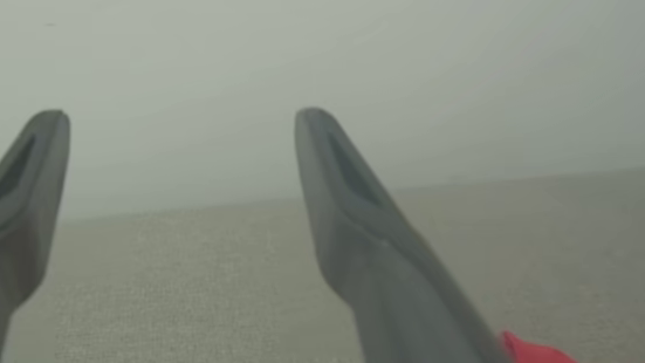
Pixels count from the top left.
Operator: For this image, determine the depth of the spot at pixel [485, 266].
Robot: 46.0 cm.
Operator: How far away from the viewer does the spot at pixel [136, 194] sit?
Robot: 73.2 cm.
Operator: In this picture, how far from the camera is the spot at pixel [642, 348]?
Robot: 38.8 cm.
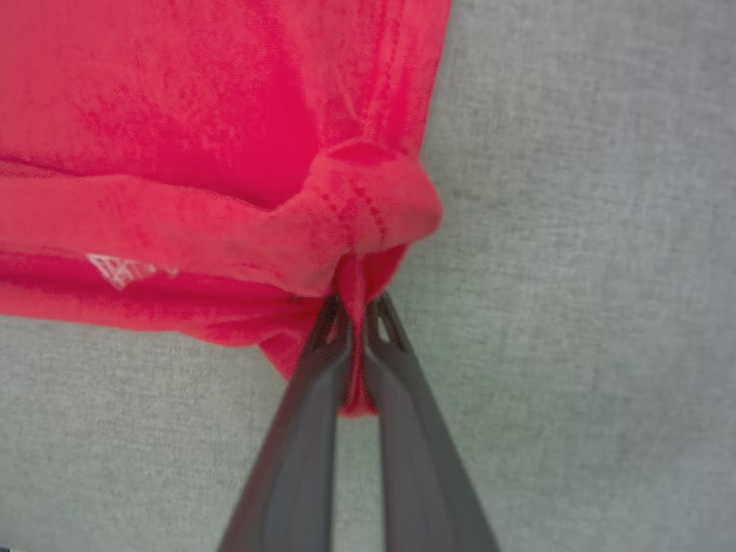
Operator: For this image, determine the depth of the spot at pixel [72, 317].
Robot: 10.3 cm.
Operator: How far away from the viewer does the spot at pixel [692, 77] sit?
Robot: 10.5 cm.
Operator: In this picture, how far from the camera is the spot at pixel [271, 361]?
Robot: 10.7 cm.
